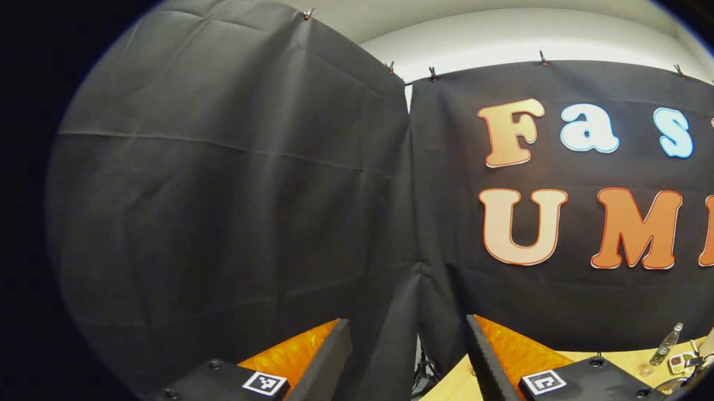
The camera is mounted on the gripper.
### Please tell me whether the spot at (556, 156) or the spot at (416, 130) is farther from the camera.
It's the spot at (416, 130).

### Estimate the true distance between the spot at (556, 156) and the spot at (509, 71). (in cm)
Estimated: 51.9 cm.

### Camera distance of the spot at (268, 140) (cm)?
I'd estimate 53.3 cm.

### Which sits further from the lens, the spot at (418, 281) or the spot at (504, 124)?
That's the spot at (418, 281).

### Camera-to-spot at (337, 40) range (cm)?
Roughly 73.5 cm.

### Give me the direct distance from the spot at (504, 124) to the spot at (337, 40). (in cm)
Looks like 76.8 cm.

### Tell me the distance from the viewpoint to the spot at (509, 71). (in cm)
79.7 cm from the camera.

### Distance between the spot at (416, 130) and the spot at (418, 281) please
(in cm)
Estimated: 82.6 cm.

